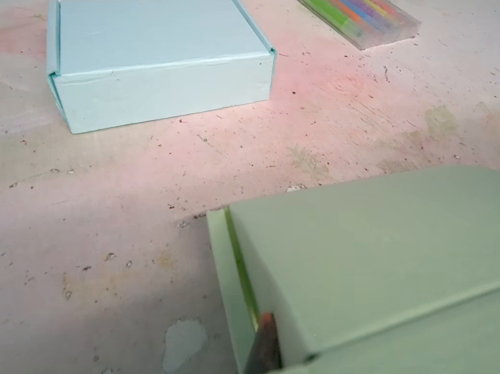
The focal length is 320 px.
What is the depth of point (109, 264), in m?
0.170
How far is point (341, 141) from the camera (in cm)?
26.1
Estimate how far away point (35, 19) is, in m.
0.316
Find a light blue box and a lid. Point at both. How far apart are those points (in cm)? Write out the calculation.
Light blue box: pixel (146, 59), depth ≈ 22.3 cm
Lid: pixel (117, 33), depth ≈ 23.8 cm
Offset in the image plane ≈ 3.5 cm
Depth offset = 23.8 − 22.3 = 1.5 cm
Straight-line distance = √(offset in the image plane² + depth offset²) = √(3.5² + 1.5²) = 3.8 cm
